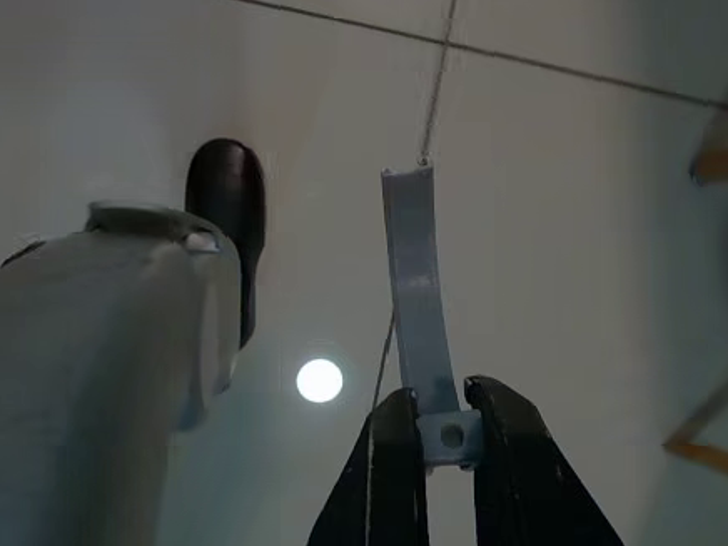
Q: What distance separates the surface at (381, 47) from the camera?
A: Depth: 60.3 centimetres.
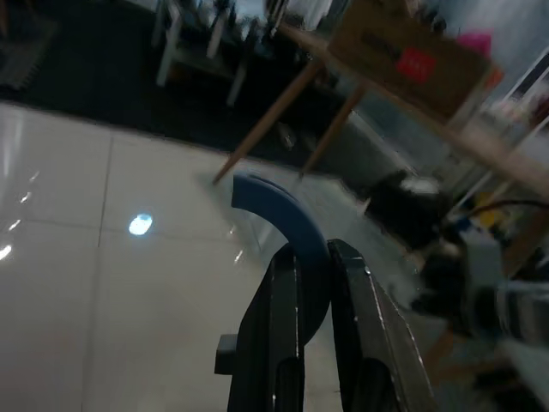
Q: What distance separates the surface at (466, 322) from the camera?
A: Depth: 35.0 centimetres.
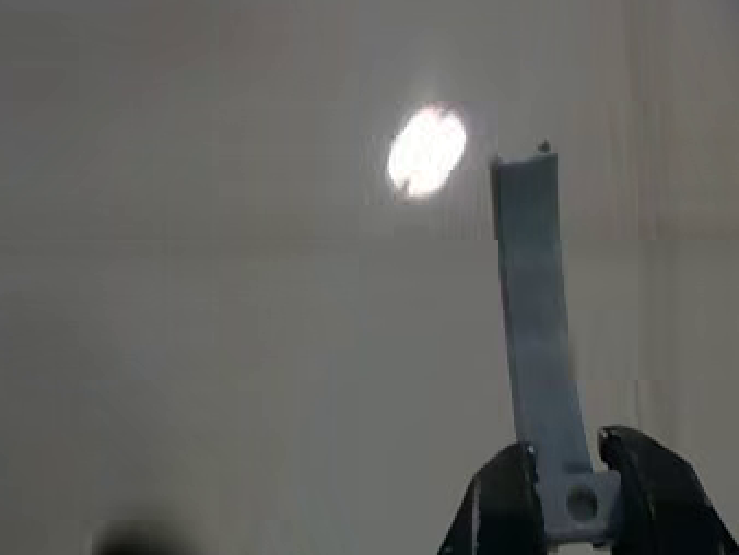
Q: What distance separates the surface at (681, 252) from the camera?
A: Depth: 74.8 centimetres.
